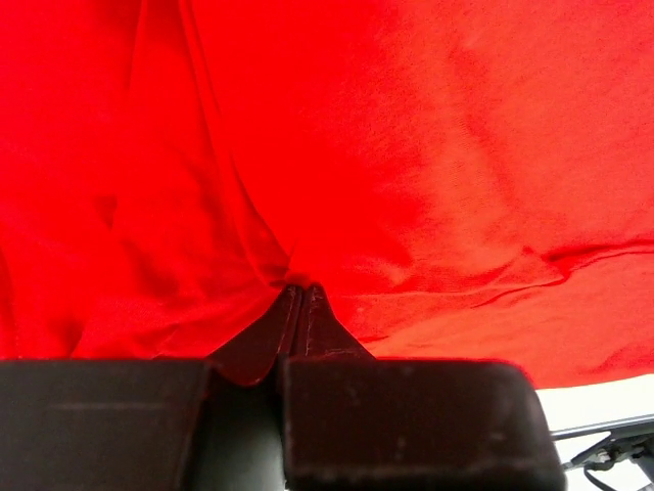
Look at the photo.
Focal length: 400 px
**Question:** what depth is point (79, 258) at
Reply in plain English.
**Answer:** 13.1 cm or so.

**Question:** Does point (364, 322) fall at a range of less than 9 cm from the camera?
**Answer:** No.

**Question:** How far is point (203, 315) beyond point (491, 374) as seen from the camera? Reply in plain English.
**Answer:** Just about 12.5 cm.

